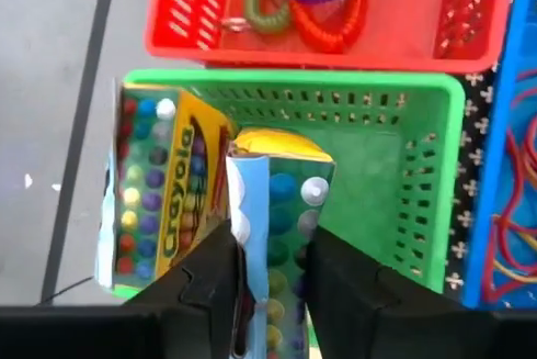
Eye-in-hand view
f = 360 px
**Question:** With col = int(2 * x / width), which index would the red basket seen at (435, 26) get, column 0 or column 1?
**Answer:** column 1

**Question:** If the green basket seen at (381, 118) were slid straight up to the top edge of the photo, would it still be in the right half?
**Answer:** yes

